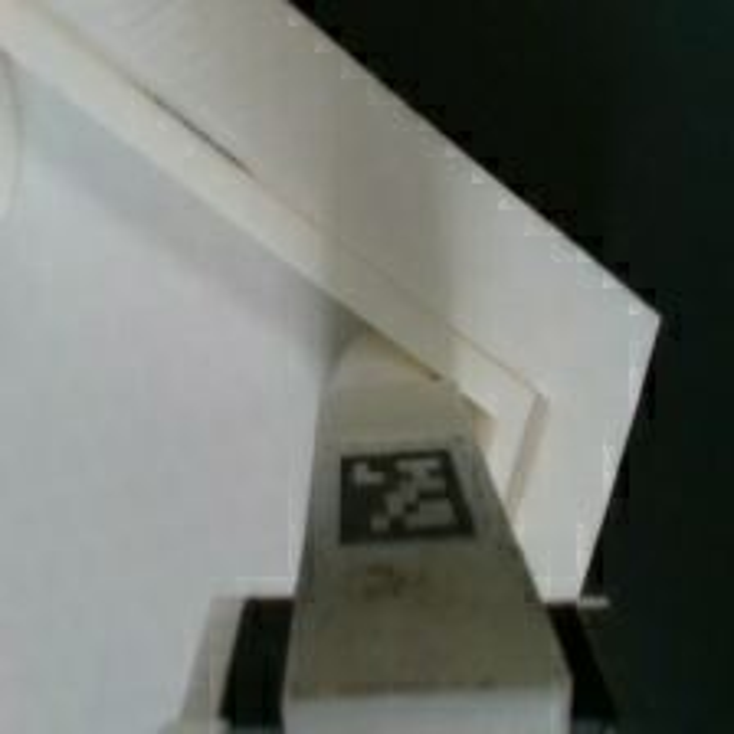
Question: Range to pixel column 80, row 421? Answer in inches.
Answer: The estimated depth of pixel column 80, row 421 from the camera is 5.4 in.

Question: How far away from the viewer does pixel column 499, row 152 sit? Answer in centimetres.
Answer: Pixel column 499, row 152 has a depth from the camera of 13.8 cm.

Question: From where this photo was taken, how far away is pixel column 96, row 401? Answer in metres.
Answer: The range from the camera to pixel column 96, row 401 is 0.136 m.

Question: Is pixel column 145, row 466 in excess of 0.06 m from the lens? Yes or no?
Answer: Yes

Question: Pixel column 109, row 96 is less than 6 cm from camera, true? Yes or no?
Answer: No

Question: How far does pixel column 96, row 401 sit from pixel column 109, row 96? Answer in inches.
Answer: Pixel column 109, row 96 and pixel column 96, row 401 sit about 2.1 in from each other.

